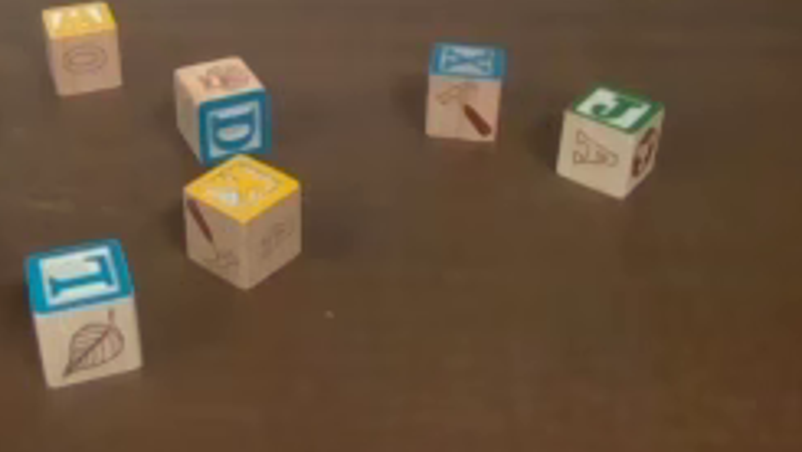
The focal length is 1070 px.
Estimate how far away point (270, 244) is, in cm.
37.3
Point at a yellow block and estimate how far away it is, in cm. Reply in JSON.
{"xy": [240, 188], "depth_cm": 37.2}
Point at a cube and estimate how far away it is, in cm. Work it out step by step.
Location: (80, 280)
Edge pixels: (72, 246), (98, 378)
Span in pixels = sqrt((98 - 72)^2 + (378 - 246)^2) = 135 px
True span ≈ 4.2 cm
Distance = focal length * true span / span in pixels = 1070 * 4.2 / 135 = 33.3 cm
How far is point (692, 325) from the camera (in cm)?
36.0
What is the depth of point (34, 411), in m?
0.33
